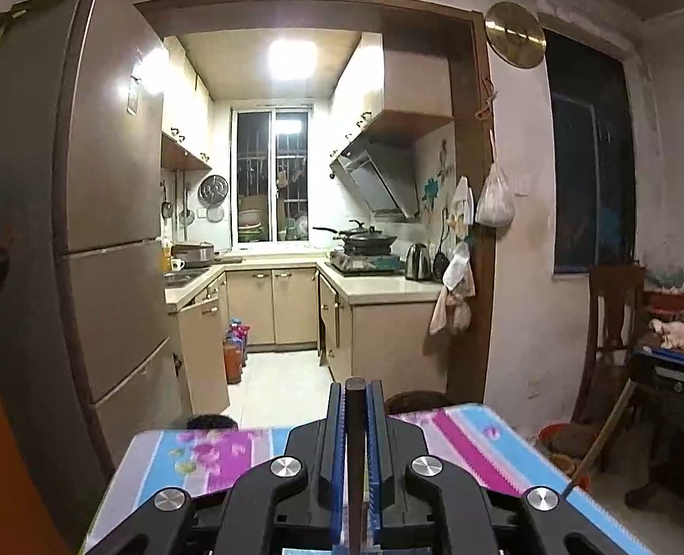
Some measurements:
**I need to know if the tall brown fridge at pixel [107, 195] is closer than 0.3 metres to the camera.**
no

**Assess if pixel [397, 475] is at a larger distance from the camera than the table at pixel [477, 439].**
no

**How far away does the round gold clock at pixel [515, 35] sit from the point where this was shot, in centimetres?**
about 138.3 centimetres

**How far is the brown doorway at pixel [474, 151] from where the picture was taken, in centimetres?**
about 154.1 centimetres

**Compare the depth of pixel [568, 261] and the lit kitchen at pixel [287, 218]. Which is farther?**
the lit kitchen at pixel [287, 218]

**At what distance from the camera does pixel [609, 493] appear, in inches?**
about 46.5 inches

